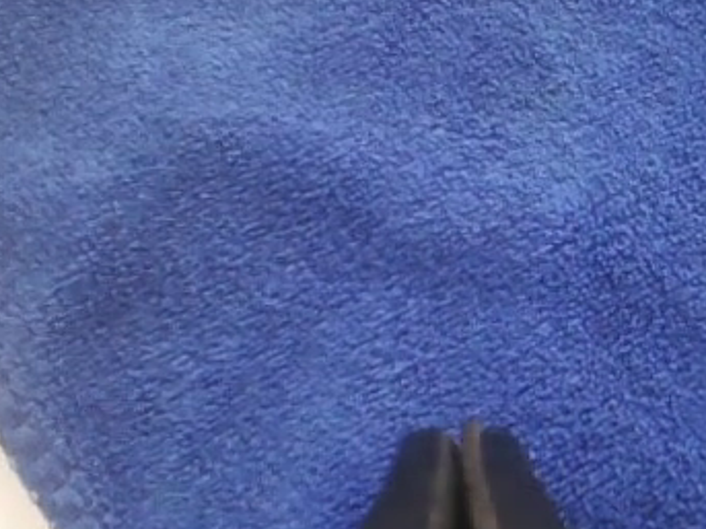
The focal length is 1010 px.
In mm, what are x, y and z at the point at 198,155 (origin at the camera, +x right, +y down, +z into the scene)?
(-21, -15, 141)

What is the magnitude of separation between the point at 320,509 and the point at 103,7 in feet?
0.250

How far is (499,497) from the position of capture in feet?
0.318

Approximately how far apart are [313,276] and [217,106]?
2.8cm

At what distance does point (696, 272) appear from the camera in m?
0.140

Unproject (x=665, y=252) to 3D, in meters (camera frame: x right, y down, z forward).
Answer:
(0.044, -0.002, 0.141)

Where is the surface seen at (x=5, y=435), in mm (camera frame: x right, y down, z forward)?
(-43, 21, 131)

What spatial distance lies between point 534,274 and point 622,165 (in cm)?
2.2

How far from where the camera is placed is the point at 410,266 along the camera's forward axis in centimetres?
13.9

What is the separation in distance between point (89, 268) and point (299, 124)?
1.34 inches

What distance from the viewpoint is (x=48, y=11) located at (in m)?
0.145

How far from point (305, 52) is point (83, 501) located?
68 mm

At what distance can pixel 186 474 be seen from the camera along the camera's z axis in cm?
13.2

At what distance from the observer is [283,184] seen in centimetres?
14.1

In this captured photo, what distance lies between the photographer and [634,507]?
0.132m

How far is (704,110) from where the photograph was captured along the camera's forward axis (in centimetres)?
14.8

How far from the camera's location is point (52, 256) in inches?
5.37
